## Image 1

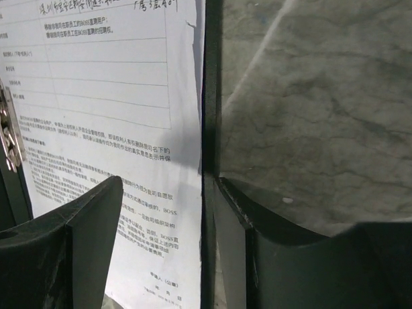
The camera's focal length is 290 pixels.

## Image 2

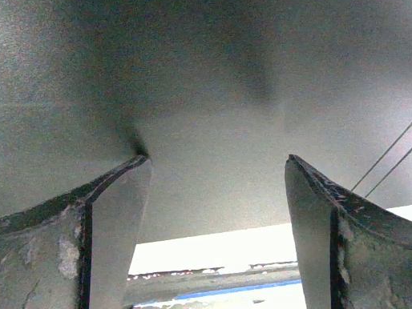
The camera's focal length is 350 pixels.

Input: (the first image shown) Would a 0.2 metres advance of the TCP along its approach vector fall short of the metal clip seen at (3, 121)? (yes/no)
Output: No
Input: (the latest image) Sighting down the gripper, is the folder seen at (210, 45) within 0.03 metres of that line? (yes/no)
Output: No
